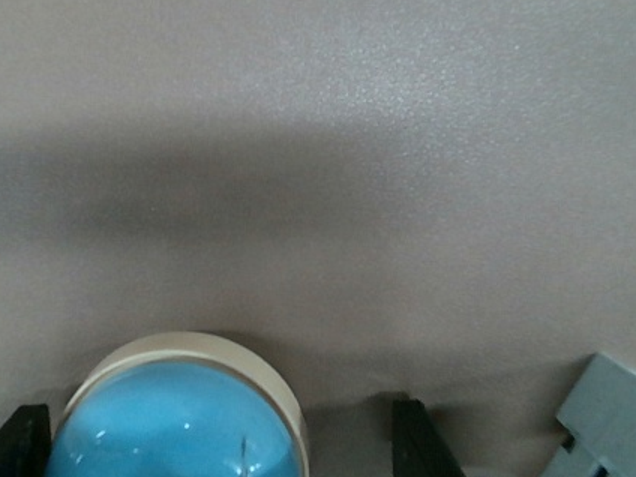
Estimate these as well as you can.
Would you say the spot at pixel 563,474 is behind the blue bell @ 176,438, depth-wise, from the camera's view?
yes

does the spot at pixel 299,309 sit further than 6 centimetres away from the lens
yes

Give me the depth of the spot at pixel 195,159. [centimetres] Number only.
14.0

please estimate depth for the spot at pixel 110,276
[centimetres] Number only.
14.3

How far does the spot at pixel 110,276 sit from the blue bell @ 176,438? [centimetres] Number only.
4.7

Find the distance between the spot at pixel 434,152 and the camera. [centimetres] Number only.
14.3

